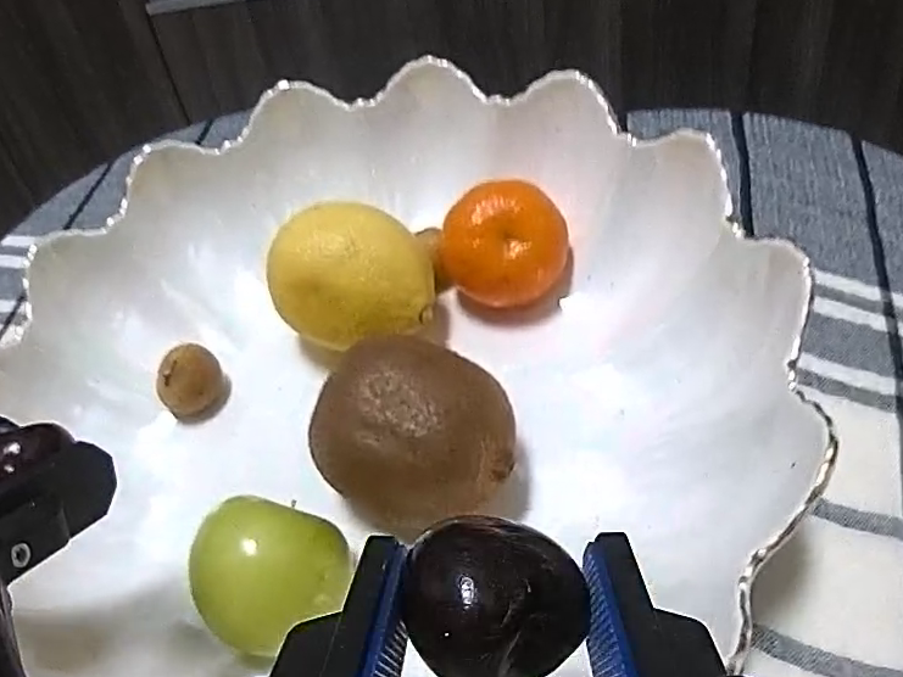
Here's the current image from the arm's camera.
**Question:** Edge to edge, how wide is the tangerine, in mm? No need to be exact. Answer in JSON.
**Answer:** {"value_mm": 47}

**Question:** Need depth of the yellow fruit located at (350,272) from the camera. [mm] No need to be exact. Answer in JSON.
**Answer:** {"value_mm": 251}

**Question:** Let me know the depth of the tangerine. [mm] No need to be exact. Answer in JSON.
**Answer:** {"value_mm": 267}

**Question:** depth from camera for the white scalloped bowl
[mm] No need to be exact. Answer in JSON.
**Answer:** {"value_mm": 246}

